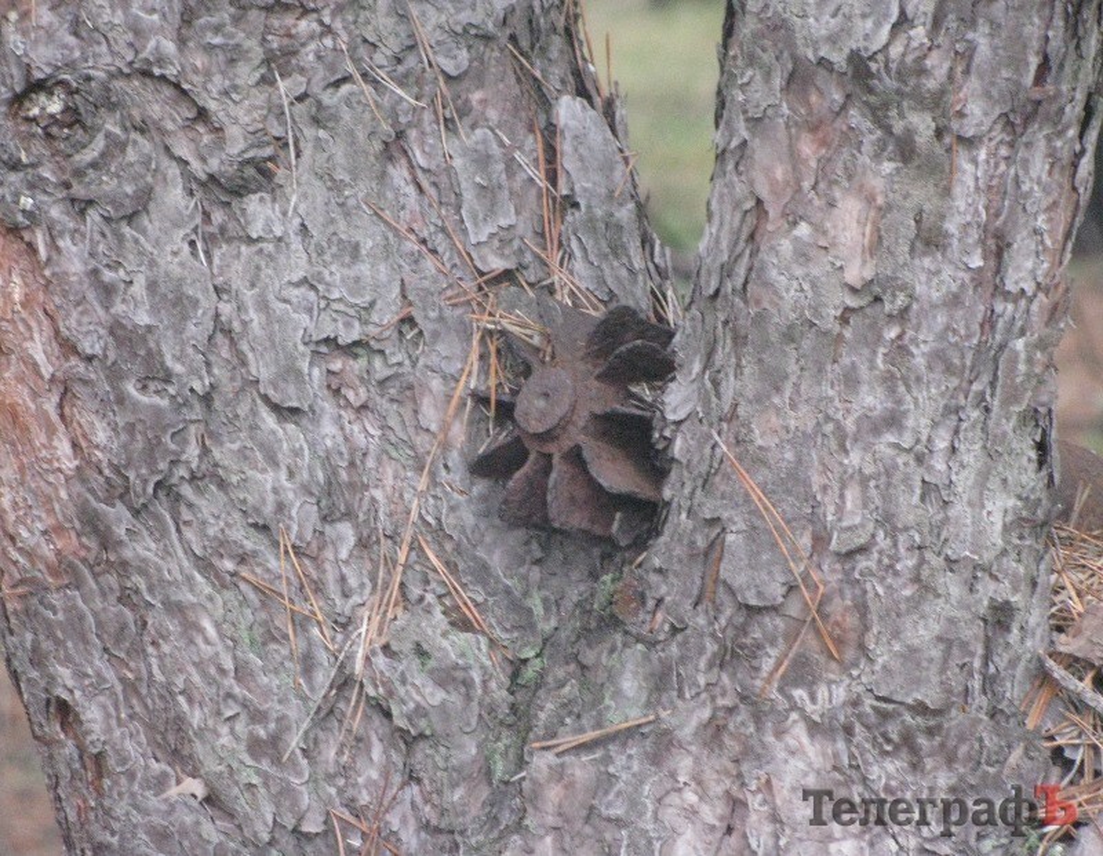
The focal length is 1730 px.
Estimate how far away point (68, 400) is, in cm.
70.1
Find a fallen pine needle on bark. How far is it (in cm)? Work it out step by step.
Position in the image: (594, 735)
Edge pixels: (530, 747), (669, 713)
Apparent size = √((669 − 530)² + (747 − 713)²) = 143 px
Real size ≈ 5.7 cm
Distance from the camera = focal length × real size ÷ apparent size = 1730 × 5.7 ÷ 143 = 69.0 cm
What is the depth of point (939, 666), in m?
0.65
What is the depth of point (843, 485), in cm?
64.7
